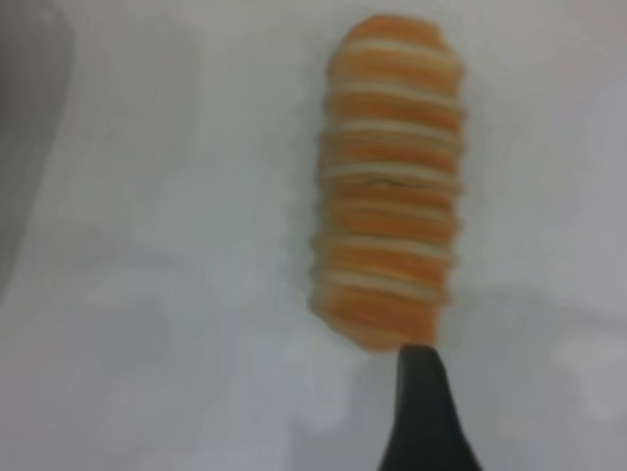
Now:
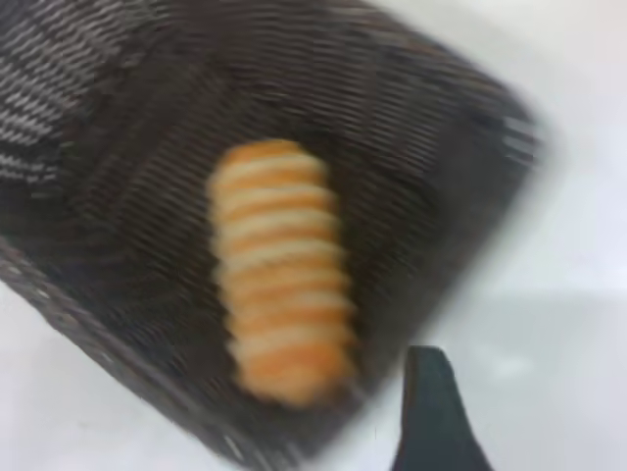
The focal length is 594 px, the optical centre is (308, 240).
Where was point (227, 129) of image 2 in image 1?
out of view
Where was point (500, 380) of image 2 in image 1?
[114, 234]
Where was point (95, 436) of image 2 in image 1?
out of view
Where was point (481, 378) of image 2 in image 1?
[94, 239]
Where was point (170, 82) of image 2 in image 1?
out of view
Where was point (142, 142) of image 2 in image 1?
out of view
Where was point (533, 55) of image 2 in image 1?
out of view
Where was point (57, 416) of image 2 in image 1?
out of view
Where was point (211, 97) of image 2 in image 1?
out of view
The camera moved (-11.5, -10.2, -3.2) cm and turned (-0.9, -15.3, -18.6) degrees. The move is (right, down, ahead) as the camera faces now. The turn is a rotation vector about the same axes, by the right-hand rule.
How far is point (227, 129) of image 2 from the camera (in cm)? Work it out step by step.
In image 1: out of view, so can't triangulate
Depth by eye: about 38.4 cm
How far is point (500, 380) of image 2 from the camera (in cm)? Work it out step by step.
In image 1: (114, 234)
Lens distortion: small
With the camera's turn undone = (114, 234) rotated by (0.9, 15.3, 18.6) degrees = (289, 191)
Parallax in x = 289 - 500 = -211 px
Pixels from centre = 289 - 308 = -19 px
Depth = (focal length * move right - pixels from centre * move ahead) / parallax = (594 * (-11.5) - (-19) * (-3.2)) / (-211) = (-6831 - 60.8) / (-211) = -6891.8 / (-211) = 32.7 cm
